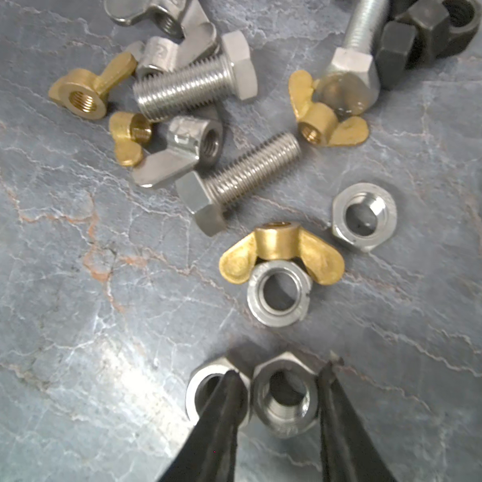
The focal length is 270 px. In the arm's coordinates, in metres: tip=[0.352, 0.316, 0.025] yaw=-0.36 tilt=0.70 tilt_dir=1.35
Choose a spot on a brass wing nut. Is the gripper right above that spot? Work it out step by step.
Brass wing nut: at (276, 239)
Spot straight below the gripper: (275, 383)
Offset right in the image ≈ 0.001 m
Offset up in the image ≈ 0.048 m
Image right, in the arm's axes = (cos(yaw), sin(yaw)) = (cos(-0.36), sin(-0.36)) = (0.936, -0.352)
Image up, in the arm's axes = (-sin(yaw), cos(yaw)) = (0.352, 0.936)
Move = offset right × image right + offset up × image up = 0.001 × (0.936, -0.352) + 0.048 × (0.352, 0.936) = (0.018, 0.045) m
Goal = tip + move = (0.352, 0.316) + (0.018, 0.045) = (0.370, 0.361) m
Length of the move = √(0.018² + 0.045²) = 0.048 m
Lined up (within 0.02 m)? 0.048 ≥ 0.02, so no
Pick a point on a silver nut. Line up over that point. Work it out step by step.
Silver nut: at (365, 195)
Spot straight below the gripper: (275, 383)
Offset right in the image ≈ 0.036 m
Offset up in the image ≈ 0.065 m
Image right, in the arm's axes = (cos(yaw), sin(yaw)) = (cos(-0.36), sin(-0.36)) = (0.936, -0.352)
Image up, in the arm's axes = (-sin(yaw), cos(yaw)) = (0.352, 0.936)
Move = offset right × image right + offset up × image up = 0.036 × (0.936, -0.352) + 0.065 × (0.352, 0.936) = (0.057, 0.048) m
Goal = tip + move = (0.352, 0.316) + (0.057, 0.048) = (0.409, 0.364) m
Length of the move = √(0.057² + 0.048²) = 0.075 m
Already lined up (within 0.02 m)? 0.075 ≥ 0.02, so no
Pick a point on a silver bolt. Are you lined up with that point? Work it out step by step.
Silver bolt: at (207, 195)
Spot straight below the gripper: (275, 383)
Offset right in the image ≈ -0.023 m
Offset up in the image ≈ 0.063 m
Image right, in the arm's axes = (cos(yaw), sin(yaw)) = (cos(-0.36), sin(-0.36)) = (0.936, -0.352)
Image up, in the arm's axes = (-sin(yaw), cos(yaw)) = (0.352, 0.936)
Move = offset right × image right + offset up × image up = -0.023 × (0.936, -0.352) + 0.063 × (0.352, 0.936) = (0.001, 0.067) m
Goal = tip + move = (0.352, 0.316) + (0.001, 0.067) = (0.353, 0.383) m
Length of the move = √(0.001² + 0.067²) = 0.067 m
Lined up (within 0.02 m)? 0.067 ≥ 0.02, so no
